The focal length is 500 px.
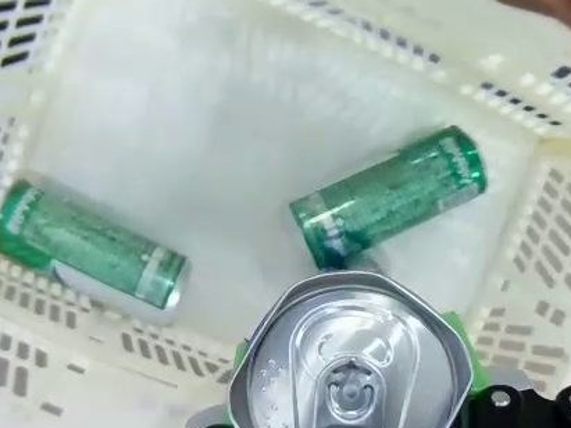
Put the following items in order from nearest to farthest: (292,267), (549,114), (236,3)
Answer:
1. (549,114)
2. (236,3)
3. (292,267)

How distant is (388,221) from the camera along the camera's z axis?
1.045 ft

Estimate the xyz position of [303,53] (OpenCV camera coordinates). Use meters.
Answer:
(0.011, -0.112, 0.340)

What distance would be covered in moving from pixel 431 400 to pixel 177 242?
0.873 ft

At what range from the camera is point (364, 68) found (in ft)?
1.130

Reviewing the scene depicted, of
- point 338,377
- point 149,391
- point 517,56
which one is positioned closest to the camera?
point 338,377

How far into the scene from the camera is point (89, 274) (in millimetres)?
304

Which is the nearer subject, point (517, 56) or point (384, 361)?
point (384, 361)

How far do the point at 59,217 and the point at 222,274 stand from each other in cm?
12.3

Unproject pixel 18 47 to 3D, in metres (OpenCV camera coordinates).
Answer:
(-0.161, -0.099, 0.262)

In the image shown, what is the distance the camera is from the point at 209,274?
359mm

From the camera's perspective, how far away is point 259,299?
36.4cm

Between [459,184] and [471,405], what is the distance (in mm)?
226

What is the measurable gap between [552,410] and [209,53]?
1.008ft

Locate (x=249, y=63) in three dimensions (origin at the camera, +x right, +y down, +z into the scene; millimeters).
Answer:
(-26, -104, 339)

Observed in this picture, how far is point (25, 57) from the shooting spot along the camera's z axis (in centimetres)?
27.8

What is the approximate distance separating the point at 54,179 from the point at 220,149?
125 millimetres

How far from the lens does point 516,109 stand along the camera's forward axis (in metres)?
0.320

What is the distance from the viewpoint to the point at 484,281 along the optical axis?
372 mm

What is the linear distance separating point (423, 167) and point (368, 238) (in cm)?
5.8

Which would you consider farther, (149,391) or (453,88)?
(453,88)

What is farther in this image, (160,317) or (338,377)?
(160,317)

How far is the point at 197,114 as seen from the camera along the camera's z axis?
343 millimetres
